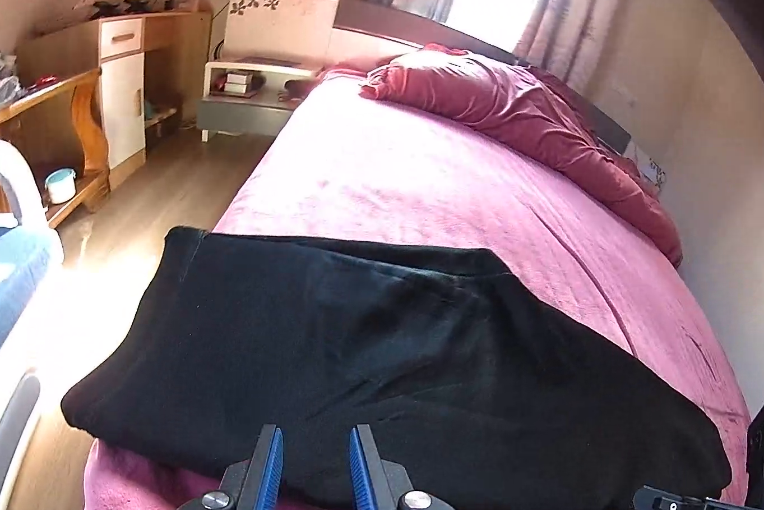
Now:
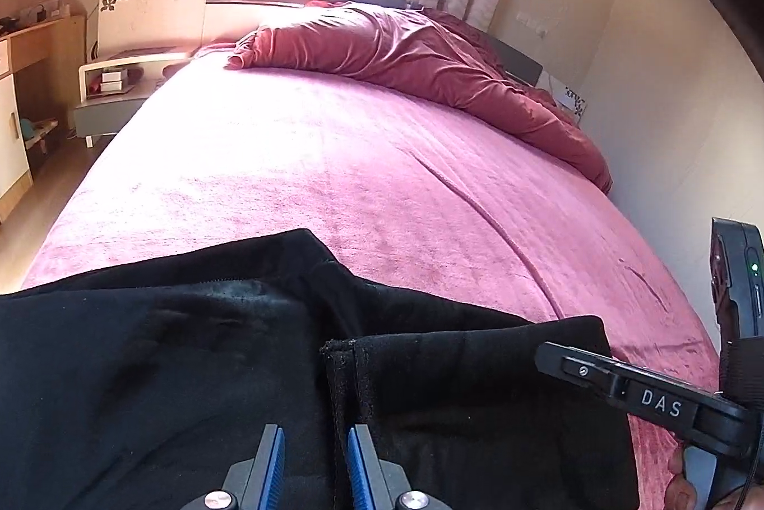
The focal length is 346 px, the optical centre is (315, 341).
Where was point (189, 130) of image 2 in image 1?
[353, 146]
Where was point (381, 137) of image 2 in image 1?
[506, 188]
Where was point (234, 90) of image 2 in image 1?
[375, 117]
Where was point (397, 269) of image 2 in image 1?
hidden
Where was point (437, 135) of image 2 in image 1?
[545, 194]
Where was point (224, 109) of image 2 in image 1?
[377, 134]
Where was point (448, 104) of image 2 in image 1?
[549, 165]
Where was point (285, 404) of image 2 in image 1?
[484, 367]
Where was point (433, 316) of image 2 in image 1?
[568, 330]
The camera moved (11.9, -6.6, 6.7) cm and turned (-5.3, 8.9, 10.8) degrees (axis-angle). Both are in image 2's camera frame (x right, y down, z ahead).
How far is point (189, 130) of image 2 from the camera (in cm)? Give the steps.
Match in image 1: (353, 146)
Lens distortion: too large to triangulate
Depth ≈ 45.8 cm
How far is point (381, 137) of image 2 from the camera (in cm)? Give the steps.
Match in image 1: (506, 188)
Lens distortion: too large to triangulate
Depth ≈ 54.8 cm
